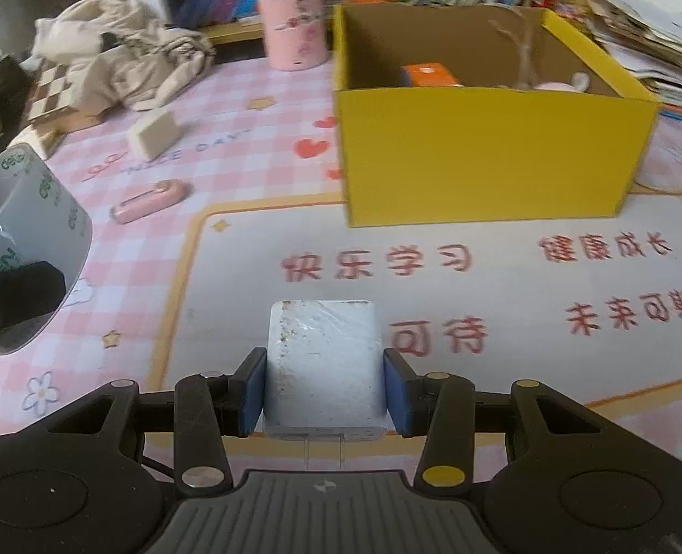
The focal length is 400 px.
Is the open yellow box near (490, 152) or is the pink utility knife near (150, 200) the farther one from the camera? the pink utility knife
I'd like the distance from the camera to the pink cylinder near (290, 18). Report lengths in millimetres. 455 mm
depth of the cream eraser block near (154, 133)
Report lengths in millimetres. 401 mm
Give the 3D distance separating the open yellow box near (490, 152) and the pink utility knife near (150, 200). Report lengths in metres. 0.297 m
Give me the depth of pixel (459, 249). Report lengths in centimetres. 30.2 cm
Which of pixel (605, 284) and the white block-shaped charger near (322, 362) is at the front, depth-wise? the white block-shaped charger near (322, 362)
